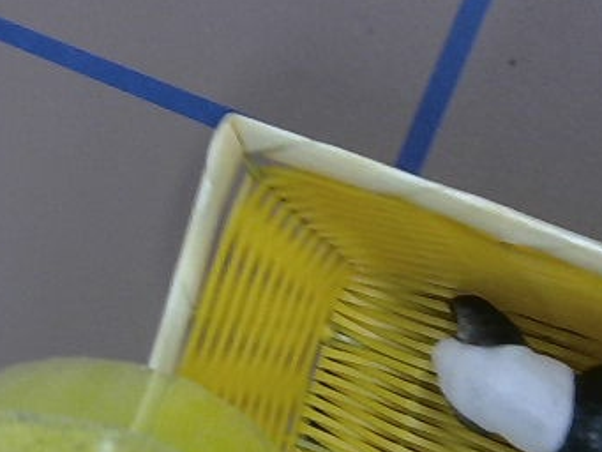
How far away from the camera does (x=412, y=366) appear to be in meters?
0.306

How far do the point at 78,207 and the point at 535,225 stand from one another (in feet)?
0.683

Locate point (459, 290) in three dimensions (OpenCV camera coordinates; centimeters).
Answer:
(5.7, 2.3, 29.8)

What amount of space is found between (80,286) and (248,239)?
0.118m

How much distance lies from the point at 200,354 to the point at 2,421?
156mm

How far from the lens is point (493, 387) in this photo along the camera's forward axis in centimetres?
25.9

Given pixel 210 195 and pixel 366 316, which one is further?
pixel 366 316

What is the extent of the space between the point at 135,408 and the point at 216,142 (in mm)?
154

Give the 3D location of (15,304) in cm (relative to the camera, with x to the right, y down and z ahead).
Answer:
(-13.2, 3.6, 36.7)

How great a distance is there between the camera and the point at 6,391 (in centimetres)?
12.7

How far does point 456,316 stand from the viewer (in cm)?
29.2

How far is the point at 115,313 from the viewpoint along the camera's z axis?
1.153 feet

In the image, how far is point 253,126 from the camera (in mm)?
265

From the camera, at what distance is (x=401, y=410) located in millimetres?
308

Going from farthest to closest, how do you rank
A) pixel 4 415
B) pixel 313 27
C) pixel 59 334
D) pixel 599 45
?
pixel 59 334
pixel 313 27
pixel 599 45
pixel 4 415

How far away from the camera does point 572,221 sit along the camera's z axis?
29.8 cm

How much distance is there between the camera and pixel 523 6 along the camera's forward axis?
0.308m

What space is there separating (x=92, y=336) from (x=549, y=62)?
0.217m

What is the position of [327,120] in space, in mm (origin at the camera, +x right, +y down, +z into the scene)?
(10, -42, 327)

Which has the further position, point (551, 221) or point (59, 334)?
point (59, 334)

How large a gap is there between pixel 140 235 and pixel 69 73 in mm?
83

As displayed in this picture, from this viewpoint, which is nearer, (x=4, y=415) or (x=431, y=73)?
(x=4, y=415)

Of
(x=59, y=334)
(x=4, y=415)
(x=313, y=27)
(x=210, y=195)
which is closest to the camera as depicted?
(x=4, y=415)
